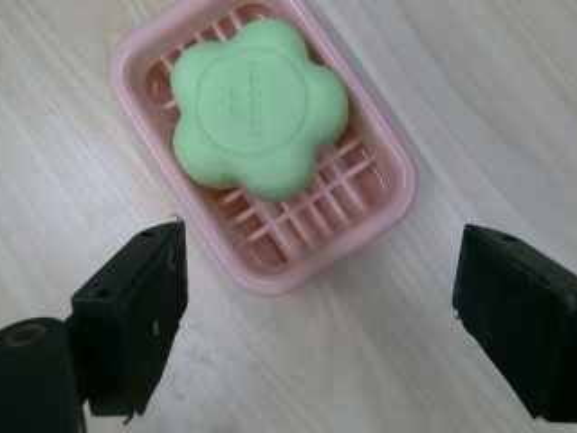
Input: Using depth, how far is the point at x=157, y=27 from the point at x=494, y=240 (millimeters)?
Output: ~145 mm.
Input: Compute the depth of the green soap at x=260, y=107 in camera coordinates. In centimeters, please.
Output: ~13.3 cm.
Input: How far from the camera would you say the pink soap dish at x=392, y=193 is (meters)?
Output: ~0.155 m.
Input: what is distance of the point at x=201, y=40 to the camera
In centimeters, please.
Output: ~16.9 cm.
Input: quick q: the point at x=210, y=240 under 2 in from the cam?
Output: No.
